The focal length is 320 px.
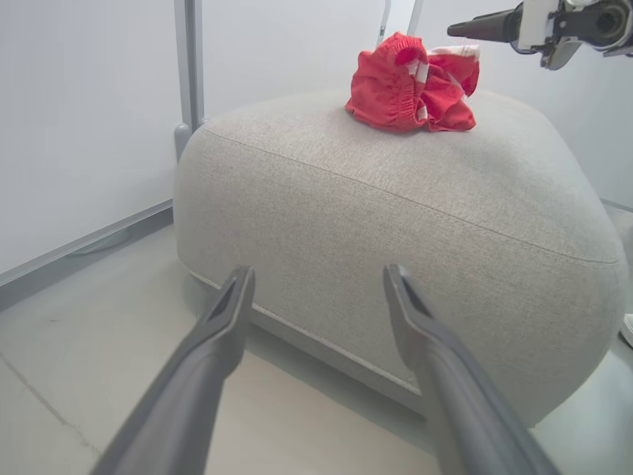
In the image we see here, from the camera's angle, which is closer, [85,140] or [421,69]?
[421,69]

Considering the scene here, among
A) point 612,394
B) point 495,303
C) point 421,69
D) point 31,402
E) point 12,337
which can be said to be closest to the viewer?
point 495,303

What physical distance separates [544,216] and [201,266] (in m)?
0.43

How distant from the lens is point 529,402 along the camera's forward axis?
0.32 meters

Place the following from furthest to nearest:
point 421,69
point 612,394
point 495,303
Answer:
1. point 612,394
2. point 421,69
3. point 495,303

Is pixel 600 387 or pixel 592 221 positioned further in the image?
pixel 600 387

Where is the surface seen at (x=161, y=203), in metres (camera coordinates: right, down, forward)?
(-0.357, -0.078, 0.751)

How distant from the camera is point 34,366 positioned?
462 mm

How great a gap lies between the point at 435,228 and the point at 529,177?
5.35 inches

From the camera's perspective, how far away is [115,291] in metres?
0.59

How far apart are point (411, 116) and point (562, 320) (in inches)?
10.09

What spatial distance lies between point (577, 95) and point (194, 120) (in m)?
1.30

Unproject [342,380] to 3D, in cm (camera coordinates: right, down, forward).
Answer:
(4.1, 22.6, 51.5)

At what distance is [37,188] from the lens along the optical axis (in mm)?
503

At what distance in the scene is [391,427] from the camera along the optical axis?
18.29 inches

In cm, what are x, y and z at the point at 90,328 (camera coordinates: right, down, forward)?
(-36.4, 14.8, 52.5)

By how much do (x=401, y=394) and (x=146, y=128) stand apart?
64.5cm

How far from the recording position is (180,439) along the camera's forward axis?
0.187 ft

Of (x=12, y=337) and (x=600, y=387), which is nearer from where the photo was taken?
(x=12, y=337)

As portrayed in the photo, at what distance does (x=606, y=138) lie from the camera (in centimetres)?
112.4

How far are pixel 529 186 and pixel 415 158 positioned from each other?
0.12 metres

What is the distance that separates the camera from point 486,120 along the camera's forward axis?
50.5 centimetres

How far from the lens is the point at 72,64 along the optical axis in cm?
47.4
